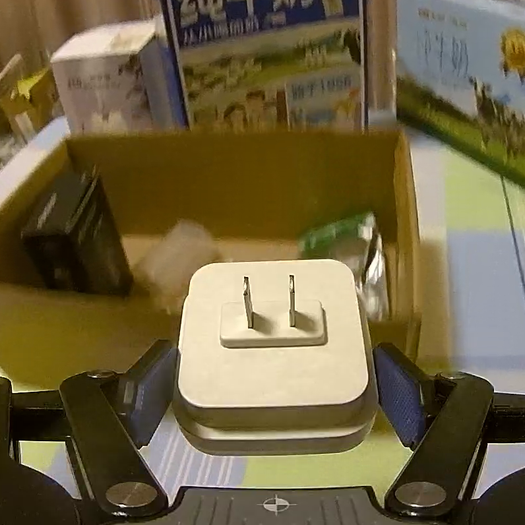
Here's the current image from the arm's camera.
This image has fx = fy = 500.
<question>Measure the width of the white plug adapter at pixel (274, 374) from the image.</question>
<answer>About 0.050 metres.</answer>
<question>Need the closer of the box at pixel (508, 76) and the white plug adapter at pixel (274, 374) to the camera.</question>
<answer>The white plug adapter.</answer>
